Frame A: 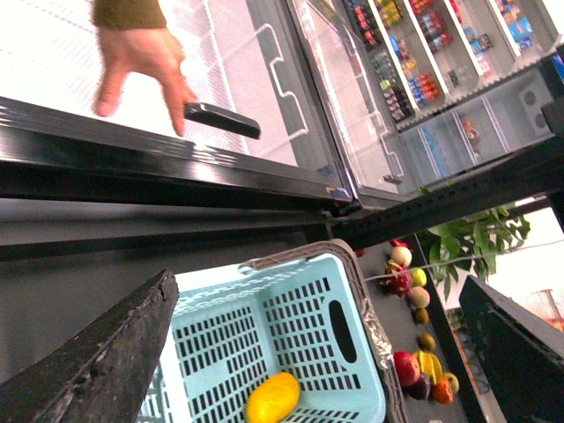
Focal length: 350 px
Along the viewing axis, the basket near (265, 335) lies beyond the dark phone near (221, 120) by 144 millimetres.
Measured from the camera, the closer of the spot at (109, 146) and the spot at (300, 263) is the spot at (109, 146).
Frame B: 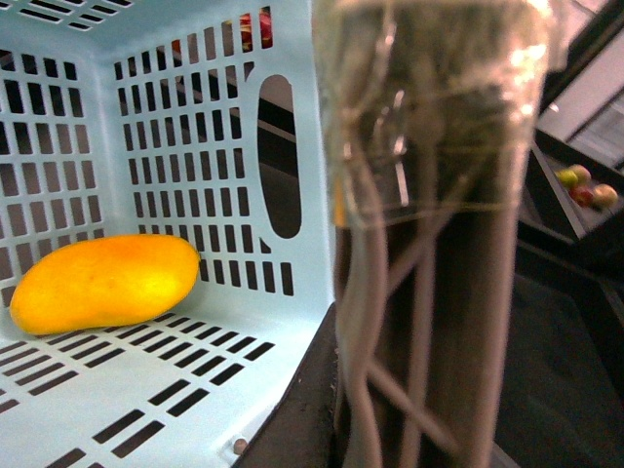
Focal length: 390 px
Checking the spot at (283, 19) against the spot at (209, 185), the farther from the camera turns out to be the spot at (209, 185).
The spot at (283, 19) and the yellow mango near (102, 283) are 207 millimetres apart.
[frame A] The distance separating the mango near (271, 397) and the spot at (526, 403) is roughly 562 millimetres.
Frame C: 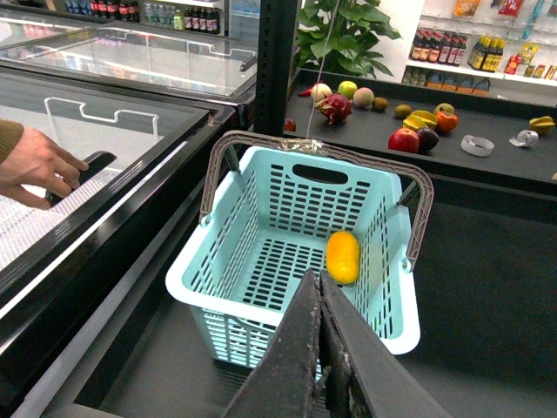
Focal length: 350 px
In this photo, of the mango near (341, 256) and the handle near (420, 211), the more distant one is the mango.
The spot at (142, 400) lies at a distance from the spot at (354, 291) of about 380 millimetres.
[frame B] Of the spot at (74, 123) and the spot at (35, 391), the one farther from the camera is the spot at (74, 123).
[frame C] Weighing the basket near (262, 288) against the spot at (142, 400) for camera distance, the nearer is the spot at (142, 400).
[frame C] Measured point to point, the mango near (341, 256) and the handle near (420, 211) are 247 millimetres apart.
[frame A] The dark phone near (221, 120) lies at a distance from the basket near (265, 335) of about 405 millimetres.
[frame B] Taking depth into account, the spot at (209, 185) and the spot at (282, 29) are 124 millimetres apart.
